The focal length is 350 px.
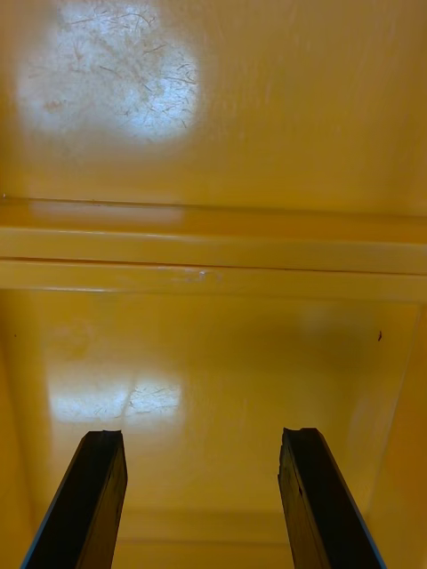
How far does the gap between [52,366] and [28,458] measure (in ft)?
0.313

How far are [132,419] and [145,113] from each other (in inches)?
8.75

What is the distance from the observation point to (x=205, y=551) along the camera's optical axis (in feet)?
1.031

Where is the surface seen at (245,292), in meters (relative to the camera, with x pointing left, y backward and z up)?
(-0.020, -0.172, -0.008)

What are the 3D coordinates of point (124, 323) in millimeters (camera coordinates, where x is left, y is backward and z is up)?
(57, -249, -34)

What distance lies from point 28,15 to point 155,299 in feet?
0.590

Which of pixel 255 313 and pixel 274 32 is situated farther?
pixel 255 313

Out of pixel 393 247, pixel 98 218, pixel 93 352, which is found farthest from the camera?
pixel 93 352

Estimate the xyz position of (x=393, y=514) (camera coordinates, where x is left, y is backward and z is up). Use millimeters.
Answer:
(-149, -272, -188)

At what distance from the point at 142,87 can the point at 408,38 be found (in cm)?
15.3

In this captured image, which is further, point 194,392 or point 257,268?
point 194,392

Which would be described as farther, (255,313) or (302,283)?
(255,313)

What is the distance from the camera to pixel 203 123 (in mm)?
208

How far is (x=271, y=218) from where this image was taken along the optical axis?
20.9 cm

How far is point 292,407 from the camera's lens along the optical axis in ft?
0.893

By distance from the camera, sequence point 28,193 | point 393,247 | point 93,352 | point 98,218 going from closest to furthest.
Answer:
point 393,247 < point 98,218 < point 28,193 < point 93,352

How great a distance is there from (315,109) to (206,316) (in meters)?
0.149

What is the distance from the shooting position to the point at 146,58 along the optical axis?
19.7cm

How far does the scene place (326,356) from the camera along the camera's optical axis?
0.258 metres

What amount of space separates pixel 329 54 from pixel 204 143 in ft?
0.282

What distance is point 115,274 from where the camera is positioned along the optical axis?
0.169 meters

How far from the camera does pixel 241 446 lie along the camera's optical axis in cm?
28.4

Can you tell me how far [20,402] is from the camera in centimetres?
27.2
